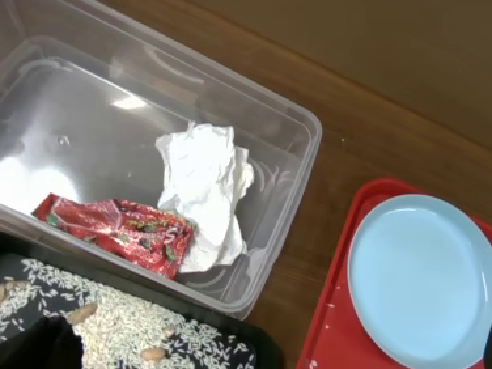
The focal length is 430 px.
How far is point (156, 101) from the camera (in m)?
0.447
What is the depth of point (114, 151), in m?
0.423
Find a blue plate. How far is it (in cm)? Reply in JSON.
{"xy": [427, 278], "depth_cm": 46.2}
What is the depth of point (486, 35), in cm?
42.0
